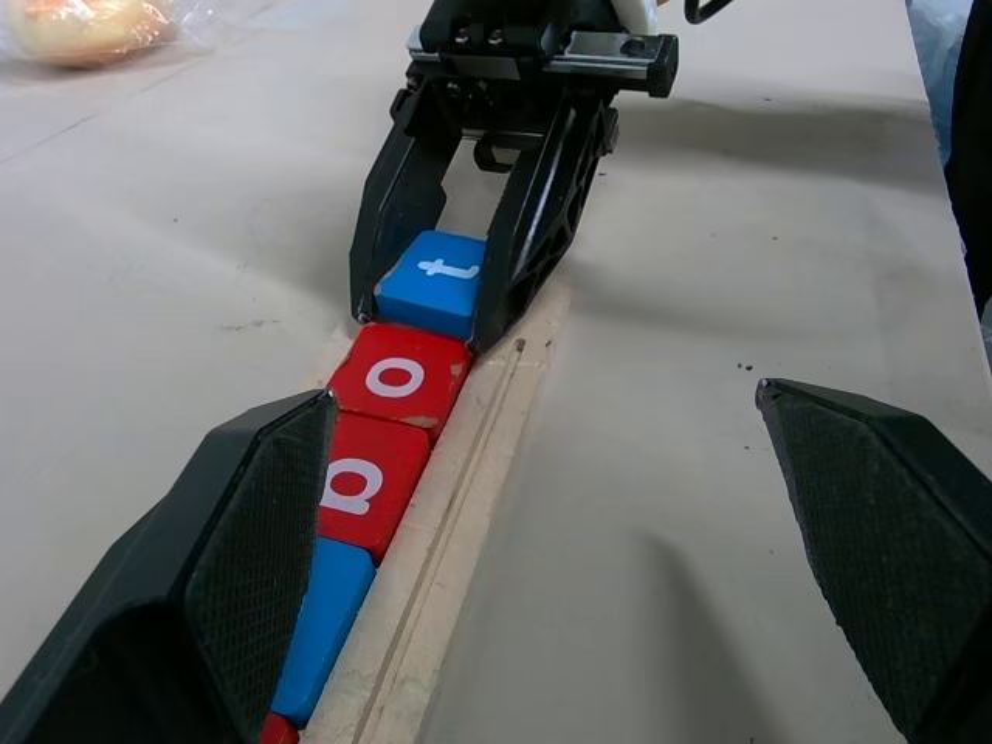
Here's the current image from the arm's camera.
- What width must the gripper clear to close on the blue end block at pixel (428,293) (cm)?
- I'd put it at 2.6 cm.
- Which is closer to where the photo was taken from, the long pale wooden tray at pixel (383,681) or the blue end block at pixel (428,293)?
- It's the long pale wooden tray.
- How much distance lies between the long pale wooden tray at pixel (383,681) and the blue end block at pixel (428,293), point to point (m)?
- Straight line: 0.093 m.
